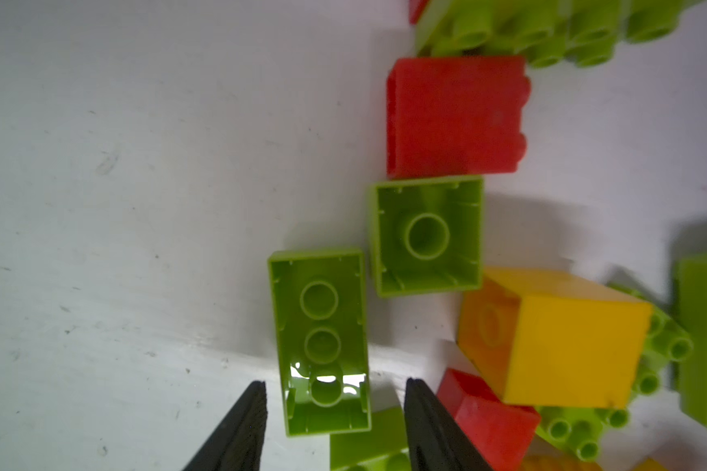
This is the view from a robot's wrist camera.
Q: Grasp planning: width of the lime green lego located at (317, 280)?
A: Approximately 3.1 centimetres
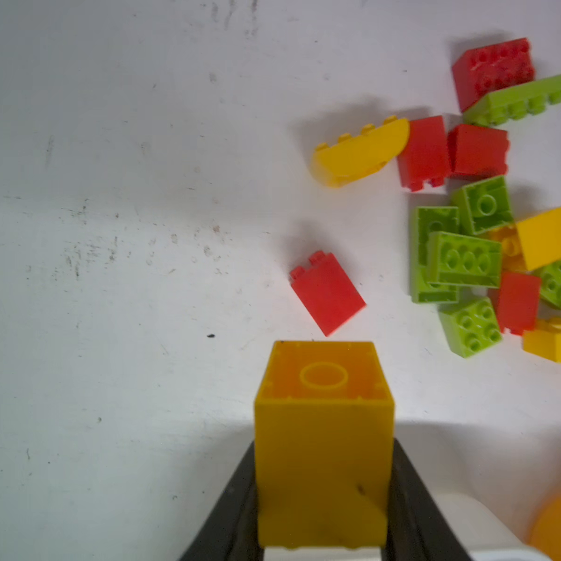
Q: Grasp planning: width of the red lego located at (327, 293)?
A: Approximately 3.1 centimetres
